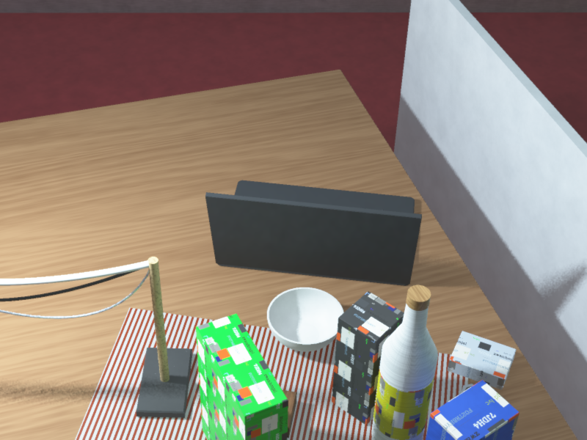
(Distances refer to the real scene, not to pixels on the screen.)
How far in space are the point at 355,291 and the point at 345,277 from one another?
3.2cm

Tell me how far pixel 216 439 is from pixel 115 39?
274.6 centimetres

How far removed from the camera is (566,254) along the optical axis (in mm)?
1697

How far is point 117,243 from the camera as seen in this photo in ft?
5.714

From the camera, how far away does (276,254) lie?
1.645 metres

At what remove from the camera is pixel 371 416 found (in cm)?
145.2

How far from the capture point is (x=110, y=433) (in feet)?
4.698

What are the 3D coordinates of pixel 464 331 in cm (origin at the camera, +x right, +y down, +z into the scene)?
(27.6, 18.0, 156.1)

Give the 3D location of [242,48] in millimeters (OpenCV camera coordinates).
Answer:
(-200, -673, 3810)

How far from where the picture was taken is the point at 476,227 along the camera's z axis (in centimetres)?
203.4

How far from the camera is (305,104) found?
2080 millimetres

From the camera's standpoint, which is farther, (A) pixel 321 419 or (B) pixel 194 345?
(B) pixel 194 345

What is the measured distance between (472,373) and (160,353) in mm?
484

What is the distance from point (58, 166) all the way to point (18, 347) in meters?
0.466

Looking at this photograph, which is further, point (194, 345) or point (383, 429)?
point (194, 345)

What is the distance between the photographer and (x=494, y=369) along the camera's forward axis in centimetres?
150.3

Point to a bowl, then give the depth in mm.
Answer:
(304, 318), 1604 mm
